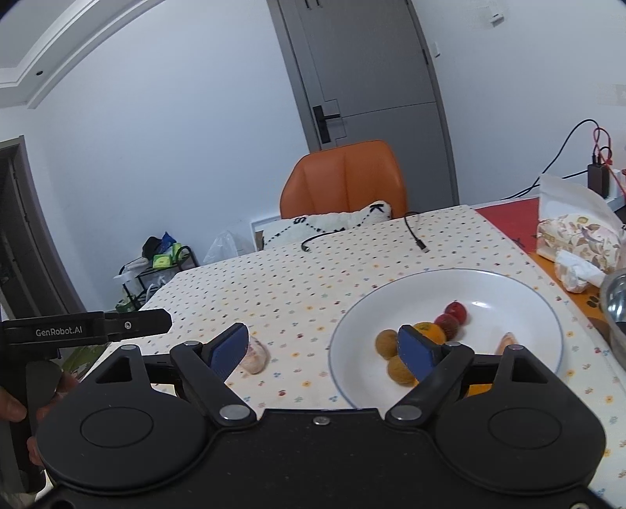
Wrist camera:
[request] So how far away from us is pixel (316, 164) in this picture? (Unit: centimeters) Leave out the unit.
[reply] 103.4
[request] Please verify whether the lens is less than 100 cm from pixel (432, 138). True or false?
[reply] False.
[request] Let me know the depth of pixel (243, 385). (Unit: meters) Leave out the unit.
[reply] 0.277
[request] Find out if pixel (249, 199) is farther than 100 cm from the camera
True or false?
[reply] True.
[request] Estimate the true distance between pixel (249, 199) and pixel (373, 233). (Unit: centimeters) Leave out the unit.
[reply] 140.1
